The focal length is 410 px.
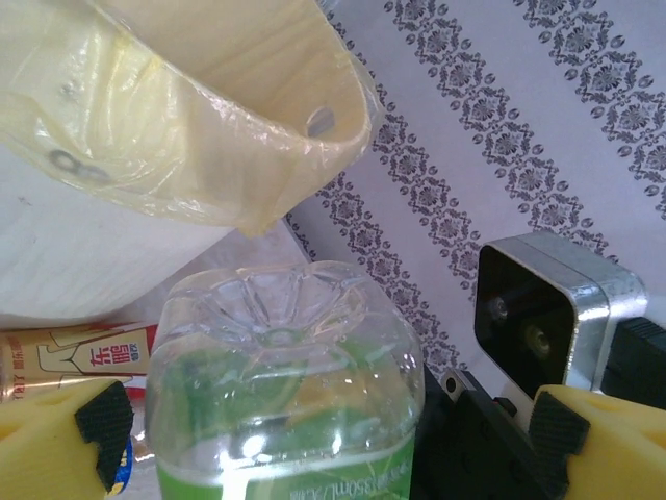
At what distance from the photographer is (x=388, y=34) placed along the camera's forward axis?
613 mm

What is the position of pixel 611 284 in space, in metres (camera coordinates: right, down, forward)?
(0.074, 0.008, 0.106)

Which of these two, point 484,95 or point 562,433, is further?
point 484,95

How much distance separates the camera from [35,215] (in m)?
0.195

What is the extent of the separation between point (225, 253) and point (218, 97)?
410 mm

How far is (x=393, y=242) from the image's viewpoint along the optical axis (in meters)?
0.682

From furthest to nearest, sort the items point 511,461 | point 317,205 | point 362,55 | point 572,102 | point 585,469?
point 317,205 > point 362,55 > point 572,102 > point 511,461 > point 585,469

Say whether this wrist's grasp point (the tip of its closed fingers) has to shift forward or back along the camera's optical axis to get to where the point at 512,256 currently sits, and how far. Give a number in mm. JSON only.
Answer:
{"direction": "forward", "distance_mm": 33}

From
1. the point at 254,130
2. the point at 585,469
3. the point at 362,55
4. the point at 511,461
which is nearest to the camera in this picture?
the point at 585,469

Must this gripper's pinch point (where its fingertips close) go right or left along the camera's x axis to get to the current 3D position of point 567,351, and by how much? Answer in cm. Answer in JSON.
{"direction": "right", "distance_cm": 6.5}

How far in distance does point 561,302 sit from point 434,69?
56.9 cm

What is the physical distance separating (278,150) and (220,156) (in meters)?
0.025

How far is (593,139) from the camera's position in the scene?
1.713 ft

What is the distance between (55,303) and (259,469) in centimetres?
24.8

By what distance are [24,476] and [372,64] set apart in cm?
67.1

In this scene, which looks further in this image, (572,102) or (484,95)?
(484,95)

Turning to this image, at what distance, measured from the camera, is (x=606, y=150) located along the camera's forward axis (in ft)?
1.703

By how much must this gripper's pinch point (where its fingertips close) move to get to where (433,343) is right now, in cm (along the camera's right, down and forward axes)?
(18.0, 11.7, 59.4)

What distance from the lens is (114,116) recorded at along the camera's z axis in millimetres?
148

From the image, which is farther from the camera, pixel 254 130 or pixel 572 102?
pixel 572 102

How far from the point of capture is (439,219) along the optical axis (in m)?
0.640

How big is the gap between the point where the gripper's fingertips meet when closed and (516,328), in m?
0.072

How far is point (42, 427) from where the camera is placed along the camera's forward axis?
0.221ft

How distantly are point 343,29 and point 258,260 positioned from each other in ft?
1.276

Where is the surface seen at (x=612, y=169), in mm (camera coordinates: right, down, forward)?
(368, -108, 520)

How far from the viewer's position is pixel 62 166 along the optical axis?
6.57 inches

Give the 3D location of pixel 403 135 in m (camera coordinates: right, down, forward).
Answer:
(0.120, -0.183, 0.638)
